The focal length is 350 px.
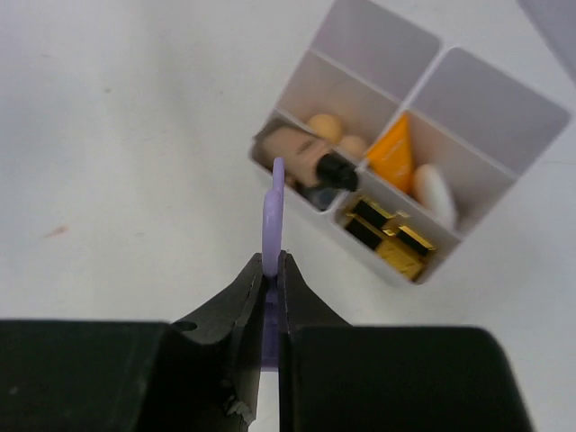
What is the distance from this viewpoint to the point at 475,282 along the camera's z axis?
33.4 centimetres

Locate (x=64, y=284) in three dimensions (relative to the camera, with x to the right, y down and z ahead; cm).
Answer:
(-25.3, 7.2, 39.5)

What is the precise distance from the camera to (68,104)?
0.451 m

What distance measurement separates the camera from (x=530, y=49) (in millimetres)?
379

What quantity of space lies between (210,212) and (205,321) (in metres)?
0.322

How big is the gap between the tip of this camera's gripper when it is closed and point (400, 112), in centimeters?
17.4

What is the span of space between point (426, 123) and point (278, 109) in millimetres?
122

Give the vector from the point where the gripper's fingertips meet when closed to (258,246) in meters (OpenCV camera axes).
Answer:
(-0.025, 0.010, 0.224)

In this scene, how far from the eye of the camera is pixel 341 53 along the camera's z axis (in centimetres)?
31.6

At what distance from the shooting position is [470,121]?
0.282 m

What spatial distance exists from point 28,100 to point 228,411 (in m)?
0.557

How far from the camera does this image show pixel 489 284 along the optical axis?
0.332 m

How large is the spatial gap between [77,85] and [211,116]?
0.646 ft

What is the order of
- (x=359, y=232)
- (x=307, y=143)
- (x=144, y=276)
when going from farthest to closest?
1. (x=144, y=276)
2. (x=359, y=232)
3. (x=307, y=143)

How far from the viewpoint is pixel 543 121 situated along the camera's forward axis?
24.1 centimetres

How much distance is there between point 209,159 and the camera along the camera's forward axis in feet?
1.326

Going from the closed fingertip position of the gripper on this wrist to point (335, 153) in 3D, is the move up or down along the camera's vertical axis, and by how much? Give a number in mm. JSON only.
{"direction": "up", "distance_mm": 71}

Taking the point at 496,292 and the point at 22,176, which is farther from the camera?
the point at 22,176

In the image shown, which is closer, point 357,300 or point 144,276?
point 357,300

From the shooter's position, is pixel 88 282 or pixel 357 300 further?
pixel 88 282

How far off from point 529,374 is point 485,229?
134 millimetres

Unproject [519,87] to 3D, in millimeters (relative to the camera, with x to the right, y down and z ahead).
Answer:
(157, -91, 237)

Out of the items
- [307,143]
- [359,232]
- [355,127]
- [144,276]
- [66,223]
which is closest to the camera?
[307,143]

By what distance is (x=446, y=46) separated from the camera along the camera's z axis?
0.248 metres

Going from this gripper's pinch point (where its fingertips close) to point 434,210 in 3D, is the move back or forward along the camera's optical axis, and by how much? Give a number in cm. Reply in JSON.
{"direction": "forward", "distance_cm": 11.9}

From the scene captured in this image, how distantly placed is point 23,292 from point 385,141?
0.425m

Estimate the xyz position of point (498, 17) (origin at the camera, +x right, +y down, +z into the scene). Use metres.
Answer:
(0.237, -0.230, 0.394)
